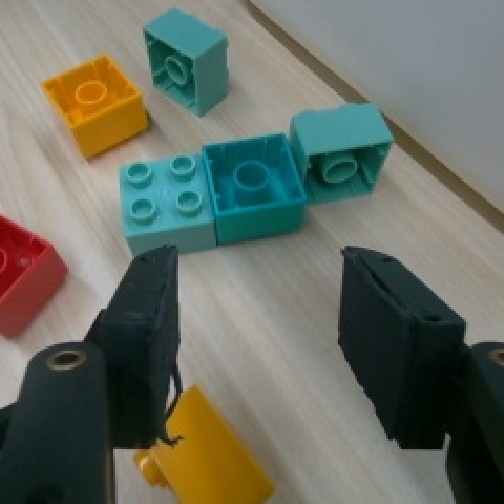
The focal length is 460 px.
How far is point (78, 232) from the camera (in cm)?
17.9
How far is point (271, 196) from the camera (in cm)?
16.7
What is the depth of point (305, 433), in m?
0.140
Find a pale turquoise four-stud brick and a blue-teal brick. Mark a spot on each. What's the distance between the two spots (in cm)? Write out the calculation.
Pale turquoise four-stud brick: at (187, 45), depth ≈ 18.4 cm
Blue-teal brick: at (255, 181), depth ≈ 16.9 cm
Difference in the image plane ≈ 6.3 cm
Depth difference = 18.4 − 16.9 = 1.5 cm
Straight-line distance = √(difference in the image plane² + depth difference²) = √(6.3² + 1.5²) = 6.5 cm
